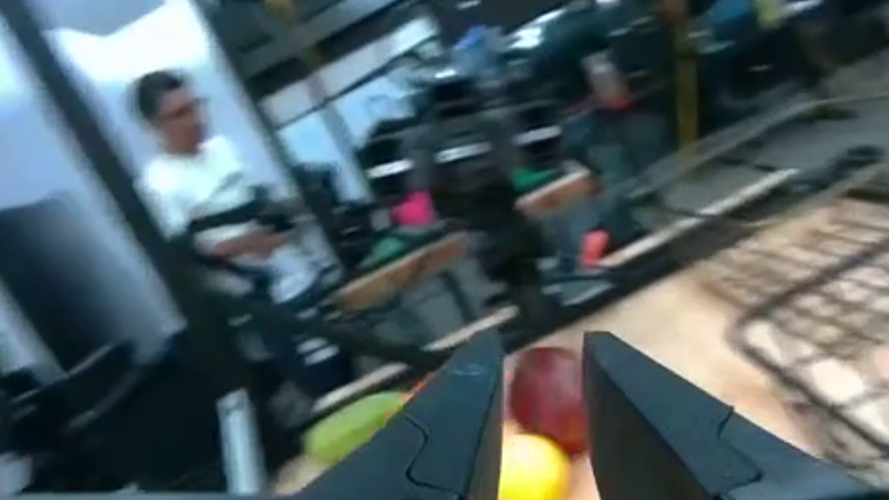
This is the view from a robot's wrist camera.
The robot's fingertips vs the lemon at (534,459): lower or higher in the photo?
higher

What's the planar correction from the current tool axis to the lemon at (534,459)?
1.5 centimeters to the right, 22.8 centimeters down

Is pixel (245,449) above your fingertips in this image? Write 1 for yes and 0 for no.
0

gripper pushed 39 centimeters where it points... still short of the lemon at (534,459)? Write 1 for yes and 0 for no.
0

